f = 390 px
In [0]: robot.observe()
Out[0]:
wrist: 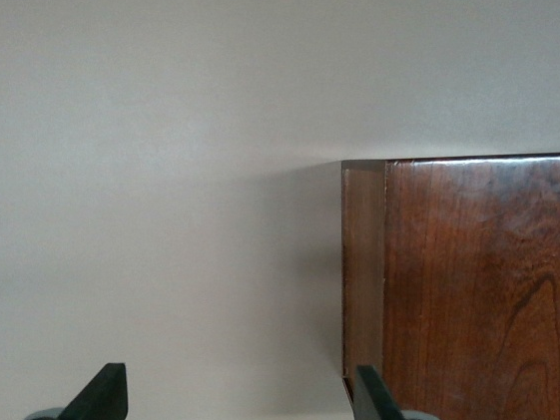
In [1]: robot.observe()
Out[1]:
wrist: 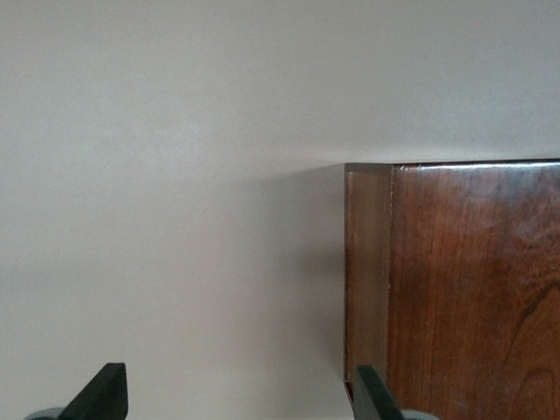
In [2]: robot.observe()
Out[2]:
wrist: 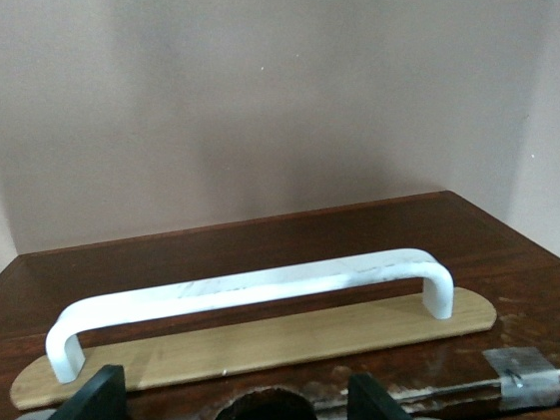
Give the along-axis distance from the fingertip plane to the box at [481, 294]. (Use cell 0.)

0.210 meters in the pointing direction.

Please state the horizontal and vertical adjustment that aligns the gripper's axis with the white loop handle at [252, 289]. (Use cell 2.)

0.006 meters right and 0.044 meters up, roughly.

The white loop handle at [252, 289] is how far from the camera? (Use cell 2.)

Maybe 0.147 meters.

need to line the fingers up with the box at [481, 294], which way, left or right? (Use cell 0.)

Right, judging by the image.

